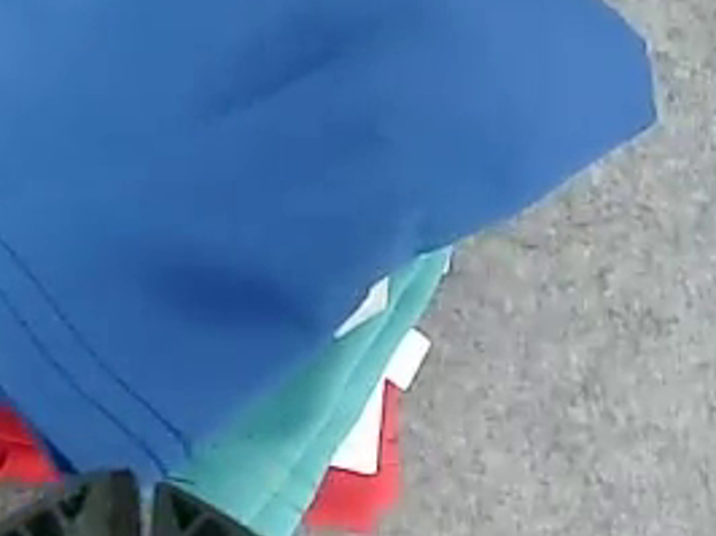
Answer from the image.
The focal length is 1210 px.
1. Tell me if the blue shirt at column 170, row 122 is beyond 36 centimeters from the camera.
no
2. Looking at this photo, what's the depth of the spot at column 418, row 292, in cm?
28.1 centimeters or so.
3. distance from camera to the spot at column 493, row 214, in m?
The depth is 0.254 meters.
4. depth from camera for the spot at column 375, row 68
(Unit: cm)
Looks like 25.8 centimeters.
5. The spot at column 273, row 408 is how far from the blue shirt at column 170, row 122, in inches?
Around 2.5 inches.
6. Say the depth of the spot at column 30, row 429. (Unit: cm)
Approximately 21.5 centimeters.
